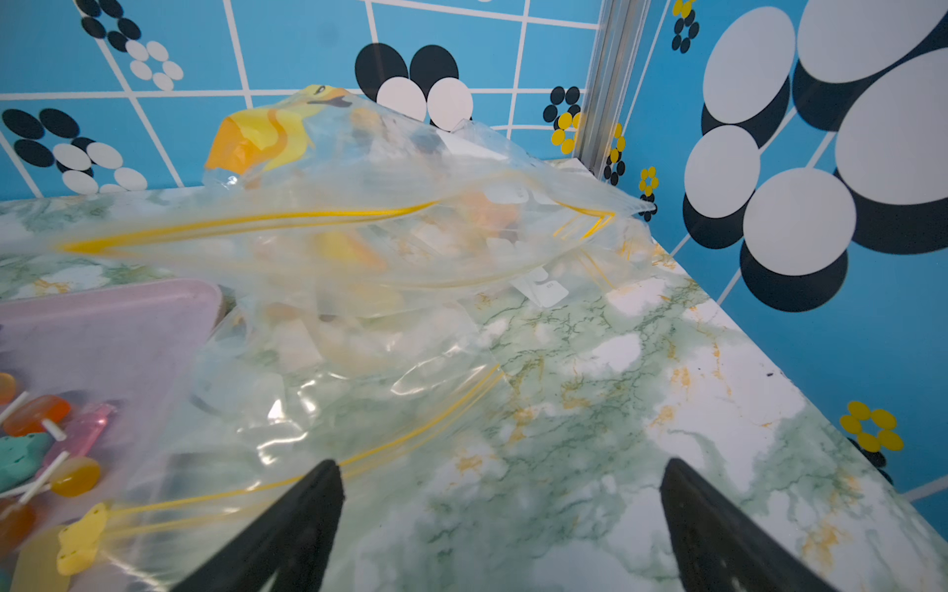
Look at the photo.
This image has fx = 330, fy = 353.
how far is the lilac tray at 139,348 away from the gripper tips
Roughly 243 millimetres.
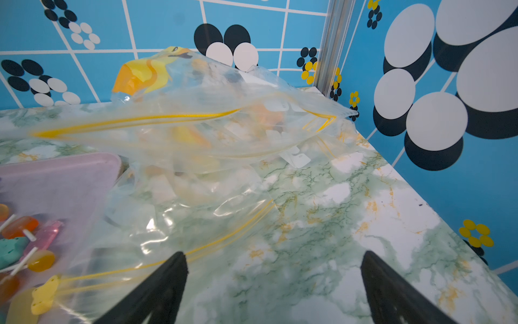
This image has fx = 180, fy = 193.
how far is the lilac tray at 60,182 away from the gripper tips
Roughly 266 millimetres.
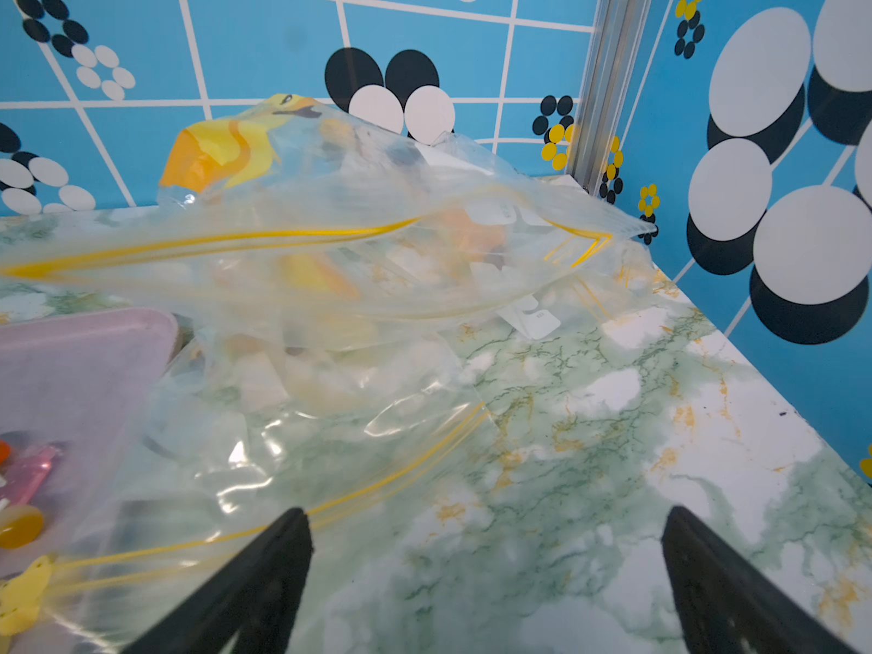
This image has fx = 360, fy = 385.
how far is the lilac tray at 50,380 away from the gripper tips
Roughly 260 millimetres.
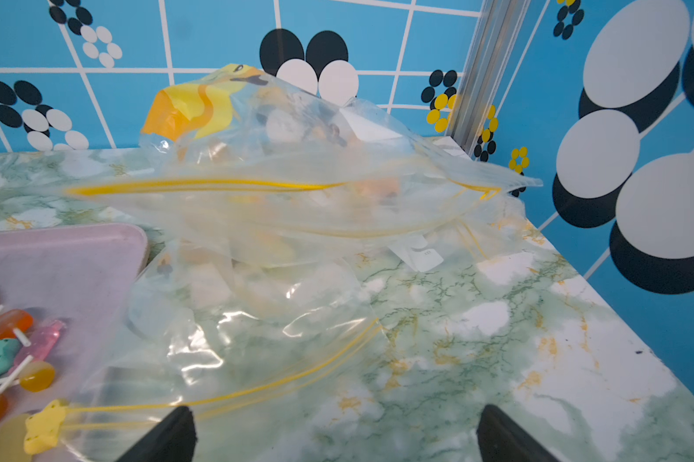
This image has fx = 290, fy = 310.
how far is the lilac tray at 65,272 away from the gripper tips
Roughly 241 millimetres.
